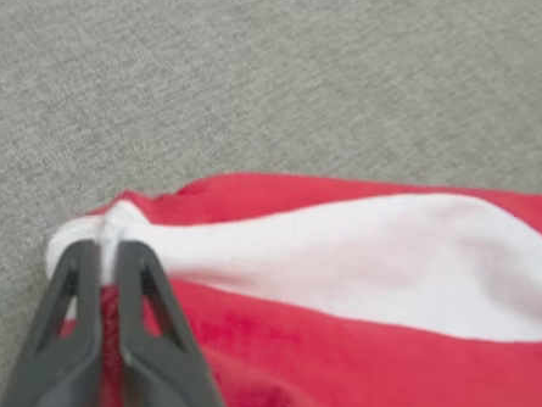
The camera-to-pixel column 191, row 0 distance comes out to 18 cm.
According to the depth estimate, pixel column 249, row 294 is 13 cm from the camera.
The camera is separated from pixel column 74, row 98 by 14 cm.
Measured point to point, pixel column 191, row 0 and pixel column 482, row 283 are 11 cm apart.
